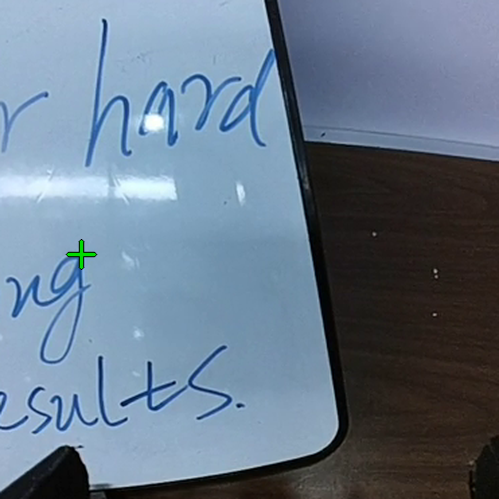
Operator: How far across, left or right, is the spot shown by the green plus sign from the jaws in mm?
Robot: 94 millimetres left
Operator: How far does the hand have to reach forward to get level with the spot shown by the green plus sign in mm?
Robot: about 122 millimetres
